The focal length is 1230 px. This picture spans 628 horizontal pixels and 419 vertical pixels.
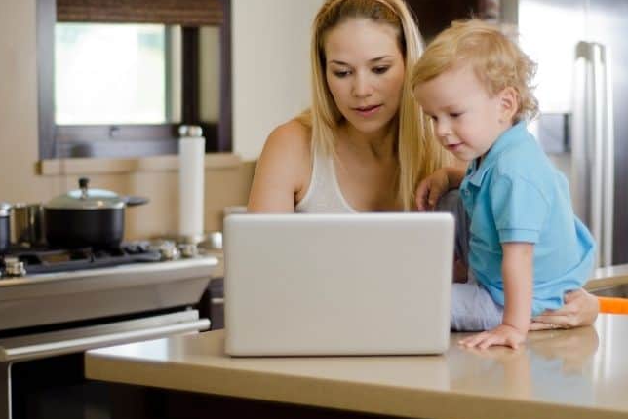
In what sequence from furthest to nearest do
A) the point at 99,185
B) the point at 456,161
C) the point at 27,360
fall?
the point at 99,185, the point at 27,360, the point at 456,161

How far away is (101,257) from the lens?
3.34 meters

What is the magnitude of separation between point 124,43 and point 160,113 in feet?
0.96

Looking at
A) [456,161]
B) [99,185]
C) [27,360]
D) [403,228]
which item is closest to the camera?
[403,228]

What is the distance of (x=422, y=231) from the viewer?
1.62 m

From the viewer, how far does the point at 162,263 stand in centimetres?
336

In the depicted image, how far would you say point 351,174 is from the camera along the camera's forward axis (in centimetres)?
235

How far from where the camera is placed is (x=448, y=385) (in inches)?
60.1

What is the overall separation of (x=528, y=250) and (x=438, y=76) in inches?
11.5

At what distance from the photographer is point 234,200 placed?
4.25 meters

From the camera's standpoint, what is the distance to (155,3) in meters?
4.01

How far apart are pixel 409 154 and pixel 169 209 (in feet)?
6.24

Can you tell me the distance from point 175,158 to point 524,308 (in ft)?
7.86

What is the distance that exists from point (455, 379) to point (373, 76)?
743 millimetres

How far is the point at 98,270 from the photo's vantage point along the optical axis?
3.19 m

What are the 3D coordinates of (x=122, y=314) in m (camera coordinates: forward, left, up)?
(3.32, 0.52, -0.28)

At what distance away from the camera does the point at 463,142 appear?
1.88 meters

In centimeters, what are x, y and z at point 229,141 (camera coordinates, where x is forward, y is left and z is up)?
(425, 29, 23)

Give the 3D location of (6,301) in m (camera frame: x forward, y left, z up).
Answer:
(2.98, 0.74, -0.22)

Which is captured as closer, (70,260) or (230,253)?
(230,253)

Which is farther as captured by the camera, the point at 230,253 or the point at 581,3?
the point at 581,3

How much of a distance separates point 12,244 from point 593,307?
6.71 feet

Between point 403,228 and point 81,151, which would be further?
point 81,151
